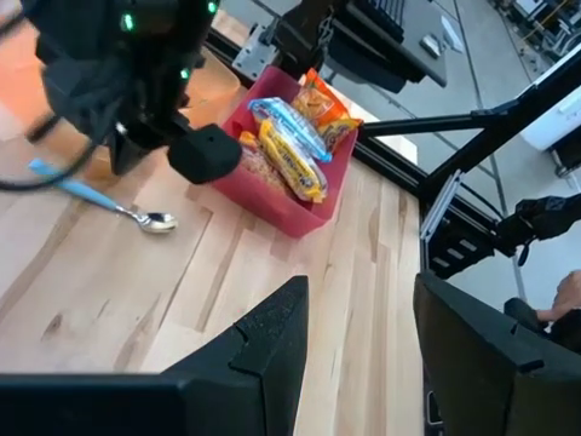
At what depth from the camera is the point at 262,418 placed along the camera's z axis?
0.06 m

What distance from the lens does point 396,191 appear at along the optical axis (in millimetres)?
773

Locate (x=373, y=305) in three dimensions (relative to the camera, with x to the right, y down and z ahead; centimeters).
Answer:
(12.4, 13.1, 57.3)

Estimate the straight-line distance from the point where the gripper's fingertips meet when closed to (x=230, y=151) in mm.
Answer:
271

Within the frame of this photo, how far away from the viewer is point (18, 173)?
42.6 centimetres

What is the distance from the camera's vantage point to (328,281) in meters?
0.56

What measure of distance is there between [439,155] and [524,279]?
1035mm

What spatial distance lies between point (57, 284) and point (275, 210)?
0.26m

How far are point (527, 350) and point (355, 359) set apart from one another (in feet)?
1.56

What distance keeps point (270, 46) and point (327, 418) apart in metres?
0.65

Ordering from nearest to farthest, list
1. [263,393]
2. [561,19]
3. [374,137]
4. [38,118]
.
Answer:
[263,393] → [38,118] → [374,137] → [561,19]

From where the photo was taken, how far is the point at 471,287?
2.19 meters

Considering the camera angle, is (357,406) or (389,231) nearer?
(357,406)

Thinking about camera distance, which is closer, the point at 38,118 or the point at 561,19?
the point at 38,118

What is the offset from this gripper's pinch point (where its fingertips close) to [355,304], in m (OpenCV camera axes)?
(0.073, 0.104, 0.449)

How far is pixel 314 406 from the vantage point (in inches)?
17.46

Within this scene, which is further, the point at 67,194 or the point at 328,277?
the point at 328,277

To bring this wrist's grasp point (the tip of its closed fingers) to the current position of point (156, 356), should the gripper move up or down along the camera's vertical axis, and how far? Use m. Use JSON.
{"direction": "down", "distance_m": 0.115}

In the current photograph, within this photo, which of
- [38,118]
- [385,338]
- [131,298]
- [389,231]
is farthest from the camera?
[389,231]

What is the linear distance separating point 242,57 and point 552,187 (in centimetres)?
431.0

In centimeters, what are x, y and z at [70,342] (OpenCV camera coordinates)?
(-19.5, 11.1, 36.7)

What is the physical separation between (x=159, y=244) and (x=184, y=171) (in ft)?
0.50

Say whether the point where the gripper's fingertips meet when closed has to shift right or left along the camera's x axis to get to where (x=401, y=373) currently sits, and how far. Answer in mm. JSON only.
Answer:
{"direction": "right", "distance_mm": 134}

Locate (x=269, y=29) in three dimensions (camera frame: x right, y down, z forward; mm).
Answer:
(-40, -368, 774)

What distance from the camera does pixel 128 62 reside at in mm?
298

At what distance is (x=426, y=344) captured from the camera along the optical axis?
92mm

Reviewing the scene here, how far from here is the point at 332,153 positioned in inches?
24.75
